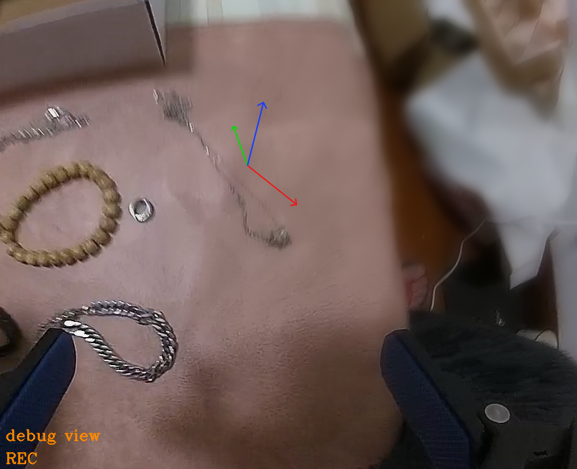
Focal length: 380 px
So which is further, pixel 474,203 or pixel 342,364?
The farther one is pixel 474,203.

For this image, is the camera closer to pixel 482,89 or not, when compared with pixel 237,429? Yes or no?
No.

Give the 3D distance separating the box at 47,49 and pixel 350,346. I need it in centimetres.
It comes to 27.1 centimetres.

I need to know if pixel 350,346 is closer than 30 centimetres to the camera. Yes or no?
Yes.

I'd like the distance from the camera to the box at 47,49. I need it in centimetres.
The box at 47,49 sits about 18.4 centimetres away.

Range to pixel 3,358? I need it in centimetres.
About 18.8 centimetres.

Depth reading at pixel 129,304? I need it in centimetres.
About 20.8 centimetres.

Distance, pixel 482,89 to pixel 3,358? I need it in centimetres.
Just about 74.9 centimetres.

